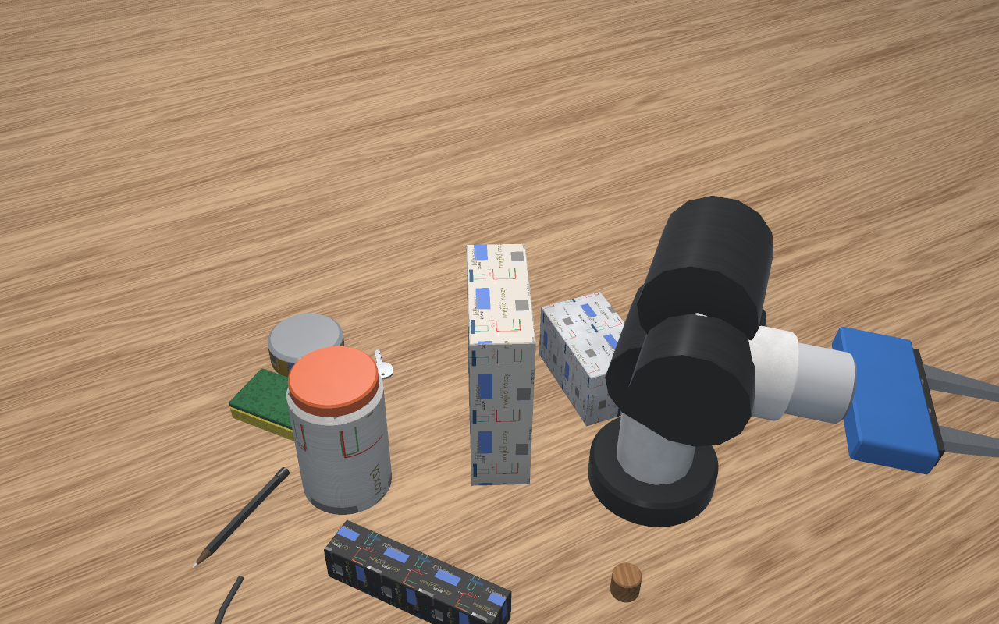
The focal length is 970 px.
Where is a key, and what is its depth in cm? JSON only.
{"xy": [383, 366], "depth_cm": 110.9}
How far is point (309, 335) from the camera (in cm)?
110.1
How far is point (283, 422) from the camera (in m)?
1.013
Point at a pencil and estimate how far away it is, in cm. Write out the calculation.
Pixel: (243, 515)
Edge pixels: (192, 567), (287, 469)
Apparent size = √((287 − 192)² + (567 − 469)²) = 136 px
Real size ≈ 13.2 cm
Distance from the camera = focal length × real size ÷ apparent size = 970 × 13.2 ÷ 136 = 94.1 cm
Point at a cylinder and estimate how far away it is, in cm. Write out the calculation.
Pixel: (626, 582)
Edge pixels: (623, 602), (628, 563)
Apparent size = √((628 − 623)² + (602 − 563)²) = 39 px
Real size ≈ 3.4 cm
Distance from the camera = focal length × real size ÷ apparent size = 970 × 3.4 ÷ 39 = 84.6 cm
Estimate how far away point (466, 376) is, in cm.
110.3
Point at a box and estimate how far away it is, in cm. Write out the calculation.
Pixel: (581, 352)
Edge pixels: (579, 415), (582, 296)
Apparent size = √((582 − 579)² + (415 − 296)²) = 119 px
Real size ≈ 13.5 cm
Distance from the camera = focal length × real size ÷ apparent size = 970 × 13.5 ÷ 119 = 110.0 cm
